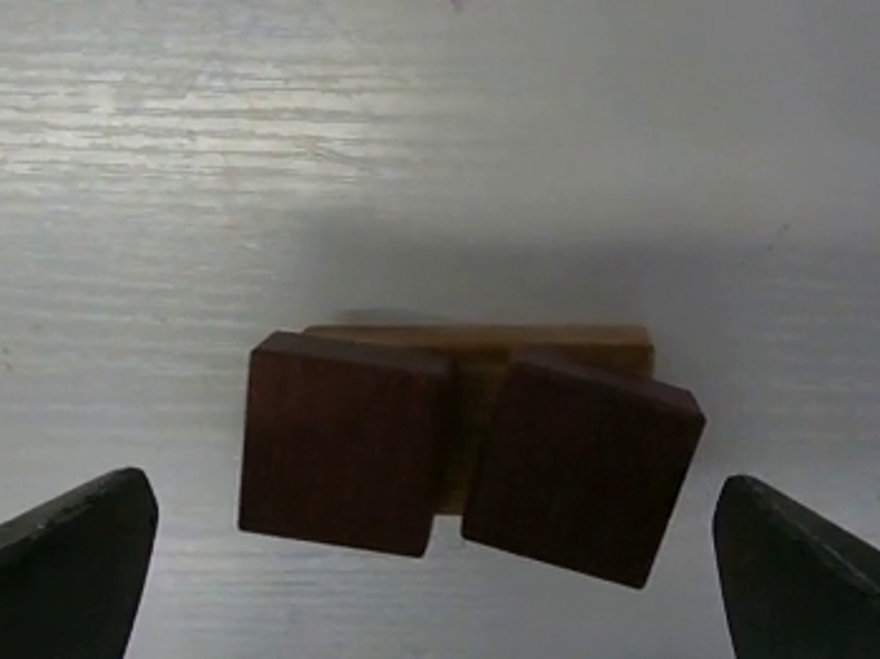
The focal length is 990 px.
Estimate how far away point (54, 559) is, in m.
0.117
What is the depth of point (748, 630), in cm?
13.3
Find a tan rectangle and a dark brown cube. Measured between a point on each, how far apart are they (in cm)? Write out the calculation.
Tan rectangle: pixel (481, 348), depth: about 16.3 cm
Dark brown cube: pixel (587, 443), depth: about 14.8 cm
Difference in the image plane: about 2.1 cm
Depth difference = 16.3 - 14.8 = 1.5 cm
Distance = sqrt(difference in the image plane^2 + depth difference^2) = sqrt(2.1^2 + 1.5^2) = 2.6 cm
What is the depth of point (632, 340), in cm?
16.2
